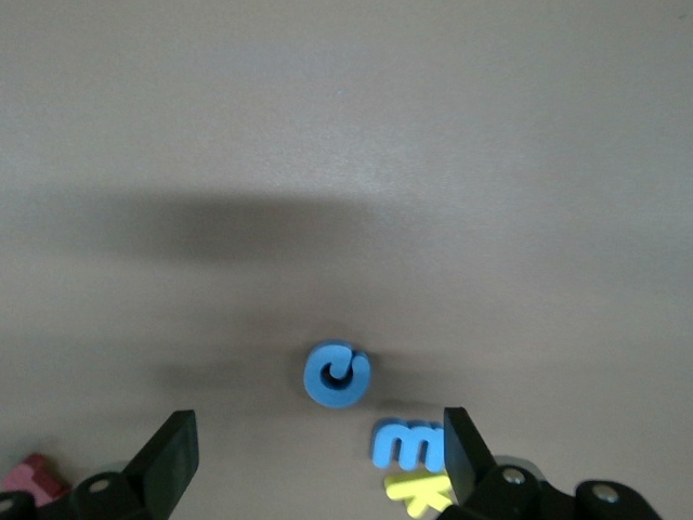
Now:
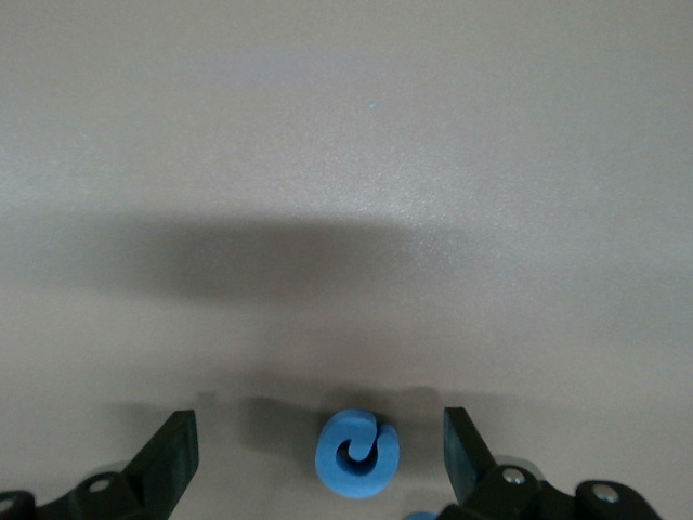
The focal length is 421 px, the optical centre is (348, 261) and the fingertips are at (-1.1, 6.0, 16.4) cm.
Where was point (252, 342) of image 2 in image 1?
[249, 294]
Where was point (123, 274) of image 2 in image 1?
[137, 240]
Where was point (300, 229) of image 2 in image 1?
[284, 196]
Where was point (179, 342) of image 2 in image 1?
[186, 296]
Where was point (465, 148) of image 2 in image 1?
[416, 126]
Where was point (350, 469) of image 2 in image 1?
[331, 386]
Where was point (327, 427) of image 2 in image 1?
[312, 353]
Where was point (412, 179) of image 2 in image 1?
[374, 152]
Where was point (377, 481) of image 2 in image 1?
[353, 394]
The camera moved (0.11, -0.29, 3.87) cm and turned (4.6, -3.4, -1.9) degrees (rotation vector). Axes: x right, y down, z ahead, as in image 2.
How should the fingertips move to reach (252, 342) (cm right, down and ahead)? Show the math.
Same point in image 1: (249, 294)
Lens distortion: small
Corrected for the turn = (249, 294) rotated by (-4.6, 3.4, 1.9) degrees = (273, 325)
Parallax in x = 273 - 252 = 21 px
Pixels from centre = 273 - 348 = -75 px
Depth = (focal length * move right - pixels from centre * move ahead) / parallax = (421 * 0.11 - (-75) * 3.87) / 21 = (46.31 - (-290.25)) / 21 = 336.56 / 21 = 16.0 cm
Right of the camera = (x - centre x) * depth / focal length = (252 - 348) * 16.0 / 421 = -3.6 cm
Down from the camera = (y - centre y) * depth / focal length = (342 - 261) * 16.0 / 421 = 3.1 cm
Offset = (right, down, depth) - fingertips = (-3.6, 3.1, 16.0) - (-1.1, 6.0, 16.4) = (-2.5, -2.9, -0.4) cm
Is that point where the fingertips would close? no
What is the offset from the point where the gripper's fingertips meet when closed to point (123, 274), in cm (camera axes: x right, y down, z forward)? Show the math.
Same point in image 1: (137, 240)
Lens distortion: small
Corrected for the turn = (137, 240) rotated by (-4.6, 3.4, 1.9) degrees = (168, 268)
Parallax in x = 168 - 123 = 45 px
Pixels from centre = 168 - 348 = -180 px
Depth = (focal length * move right - pixels from centre * move ahead) / parallax = (421 * 0.11 - (-180) * 3.87) / 45 = (46.31 - (-696.6)) / 45 = 742.91 / 45 = 16.5 cm
Right of the camera = (x - centre x) * depth / focal length = (123 - 348) * 16.5 / 421 = -8.8 cm
Down from the camera = (y - centre y) * depth / focal length = (274 - 261) * 16.5 / 421 = 0.5 cm
Offset = (right, down, depth) - fingertips = (-8.8, 0.5, 16.5) - (-1.1, 6.0, 16.4) = (-7.7, -5.5, 0.1) cm
Is that point where the fingertips would close? no
